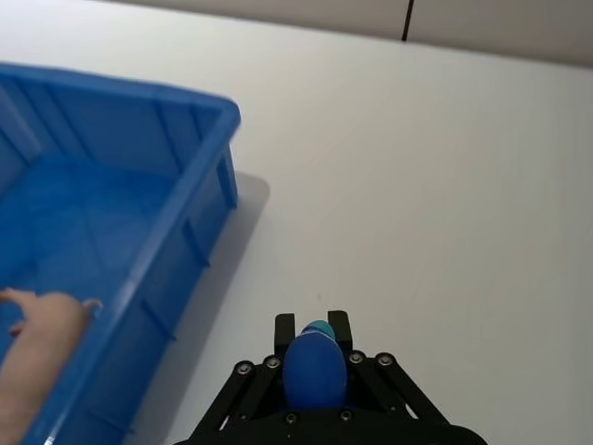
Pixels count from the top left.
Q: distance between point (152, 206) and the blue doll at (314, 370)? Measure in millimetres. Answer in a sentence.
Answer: That's roughly 183mm.
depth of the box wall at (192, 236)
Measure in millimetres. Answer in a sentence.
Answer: The camera is 219mm from the box wall at (192, 236).
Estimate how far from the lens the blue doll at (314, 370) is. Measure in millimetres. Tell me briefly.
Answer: Around 143mm.
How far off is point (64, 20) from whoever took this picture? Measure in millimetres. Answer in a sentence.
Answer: The camera is 436mm from point (64, 20).
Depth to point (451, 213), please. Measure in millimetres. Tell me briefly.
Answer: Somewhere near 279mm.
